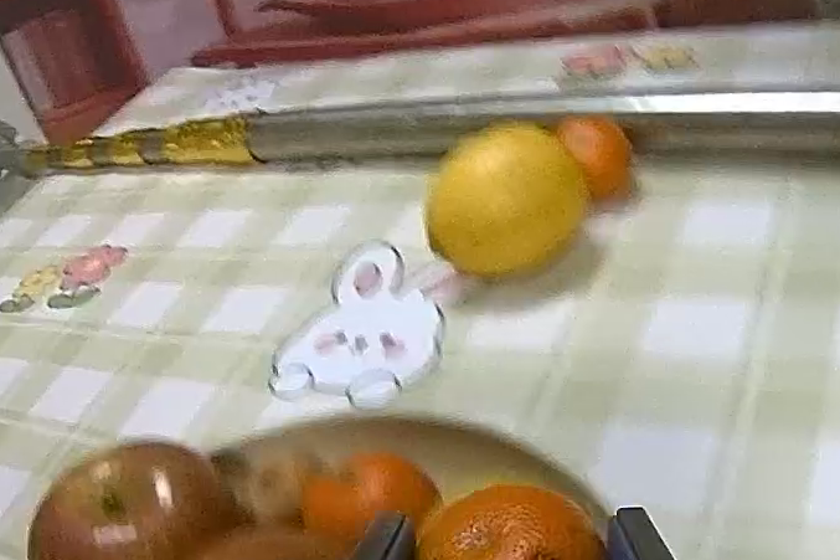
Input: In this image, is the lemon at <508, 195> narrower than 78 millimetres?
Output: Yes
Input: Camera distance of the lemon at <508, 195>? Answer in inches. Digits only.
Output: 13.5
